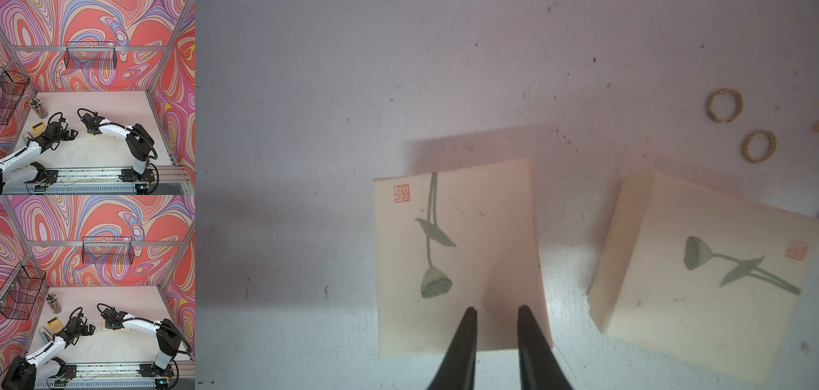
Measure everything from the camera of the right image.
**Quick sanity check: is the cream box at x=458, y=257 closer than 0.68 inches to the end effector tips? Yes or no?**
no

